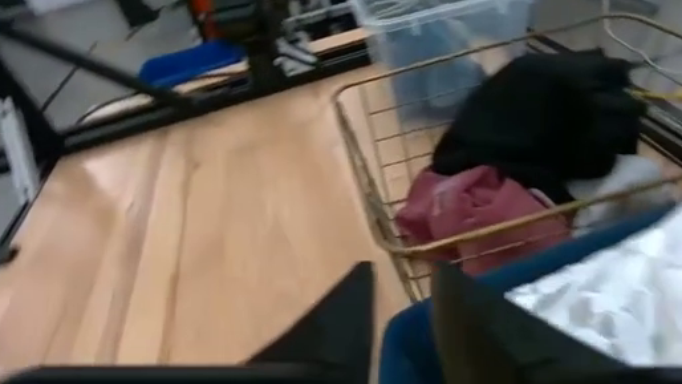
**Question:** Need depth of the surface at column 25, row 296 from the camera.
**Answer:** It's roughly 18.1 in from the lens.

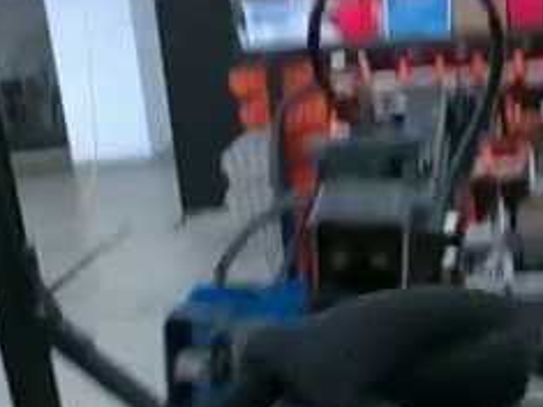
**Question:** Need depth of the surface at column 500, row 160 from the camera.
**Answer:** It's roughly 87.8 in from the lens.

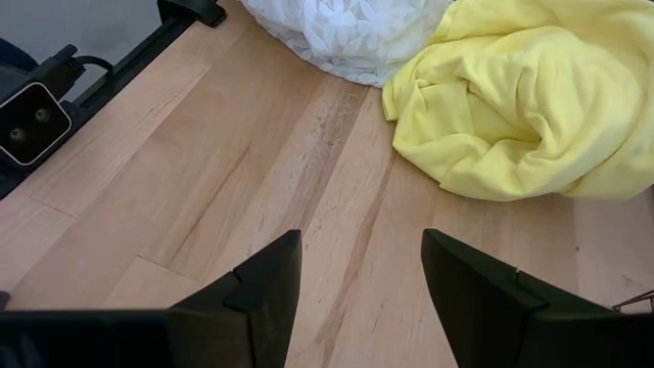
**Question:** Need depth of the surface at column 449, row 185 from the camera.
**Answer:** It's roughly 11.3 in from the lens.

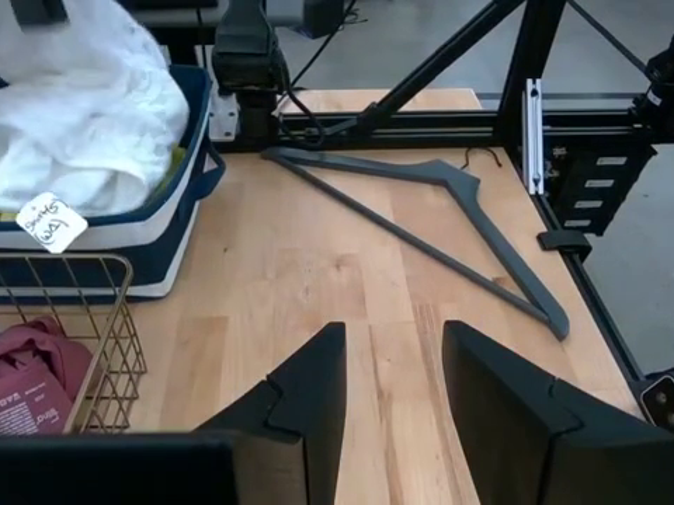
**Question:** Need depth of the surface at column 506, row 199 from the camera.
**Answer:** It's roughly 22.9 in from the lens.

